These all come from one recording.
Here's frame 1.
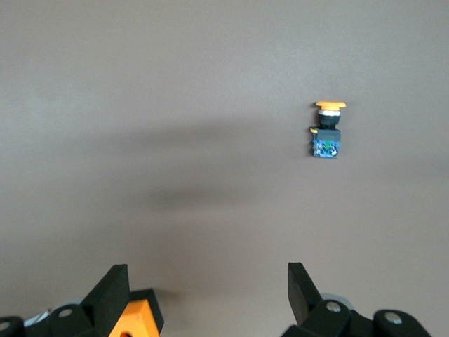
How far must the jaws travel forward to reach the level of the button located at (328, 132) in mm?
219
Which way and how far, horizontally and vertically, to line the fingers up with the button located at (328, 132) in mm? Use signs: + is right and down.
[+153, -86]
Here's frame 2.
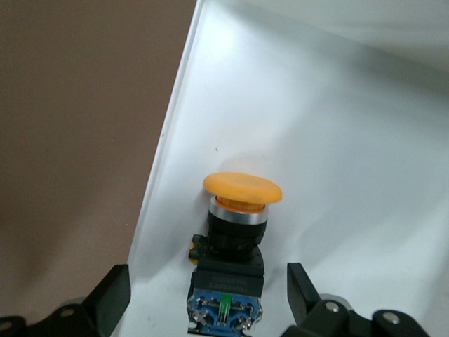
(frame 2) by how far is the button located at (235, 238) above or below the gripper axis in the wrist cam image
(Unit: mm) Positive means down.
-32
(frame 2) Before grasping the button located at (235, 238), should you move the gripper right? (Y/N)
Y
